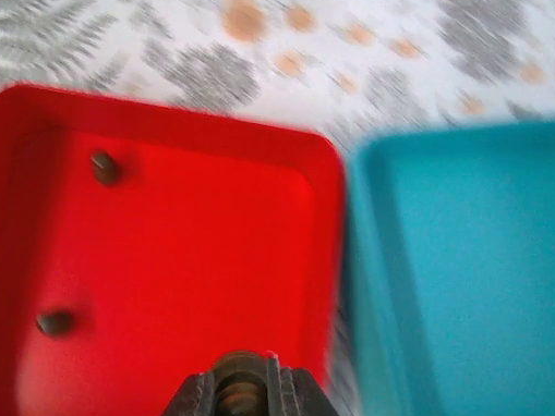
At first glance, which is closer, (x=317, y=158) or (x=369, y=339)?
(x=369, y=339)

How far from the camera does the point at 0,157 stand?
9.77 inches

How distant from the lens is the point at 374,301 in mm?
238

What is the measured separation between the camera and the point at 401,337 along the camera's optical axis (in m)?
0.288

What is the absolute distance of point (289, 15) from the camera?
0.334 metres

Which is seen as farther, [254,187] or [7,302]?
[254,187]

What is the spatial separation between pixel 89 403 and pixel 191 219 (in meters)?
0.118

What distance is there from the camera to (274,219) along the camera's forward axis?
0.290 meters

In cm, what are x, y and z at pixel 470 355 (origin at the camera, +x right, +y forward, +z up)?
(11.8, 29.3, -9.1)

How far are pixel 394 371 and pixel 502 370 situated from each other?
108 mm

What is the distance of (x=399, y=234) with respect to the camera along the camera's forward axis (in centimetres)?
30.5

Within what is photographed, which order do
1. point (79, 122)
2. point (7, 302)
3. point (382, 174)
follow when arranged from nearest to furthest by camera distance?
point (7, 302), point (79, 122), point (382, 174)

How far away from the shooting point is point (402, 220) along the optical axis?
0.308 m

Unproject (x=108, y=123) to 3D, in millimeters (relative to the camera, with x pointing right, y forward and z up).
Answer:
(-97, 264, 48)

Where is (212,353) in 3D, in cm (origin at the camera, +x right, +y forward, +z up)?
(-3.8, 26.1, -8.3)

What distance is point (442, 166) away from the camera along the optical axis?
32.4cm

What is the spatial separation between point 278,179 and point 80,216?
0.123m

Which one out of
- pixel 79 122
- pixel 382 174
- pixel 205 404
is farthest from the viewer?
pixel 382 174

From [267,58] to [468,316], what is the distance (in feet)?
0.698

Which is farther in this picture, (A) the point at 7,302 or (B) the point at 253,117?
(B) the point at 253,117

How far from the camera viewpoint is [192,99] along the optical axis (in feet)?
0.996

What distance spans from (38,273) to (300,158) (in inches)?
6.52

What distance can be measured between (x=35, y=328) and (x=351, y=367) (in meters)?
0.183
